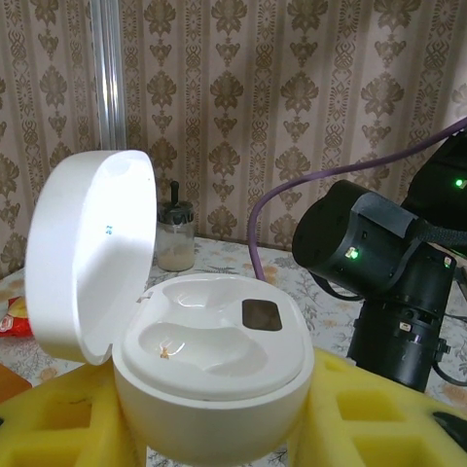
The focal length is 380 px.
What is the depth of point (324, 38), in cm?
64.8
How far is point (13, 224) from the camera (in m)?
0.642
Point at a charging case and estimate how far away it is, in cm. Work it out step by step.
Position in the image: (211, 352)
Opposite edges: (39, 197), (284, 439)
Apparent size = sqrt((284 - 39)^2 + (439 - 197)^2) = 344 px
Physical size: about 5.8 cm
Depth = focal length * physical size / apparent size = 380 * 5.8 / 344 = 6.4 cm
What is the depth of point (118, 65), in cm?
79.0
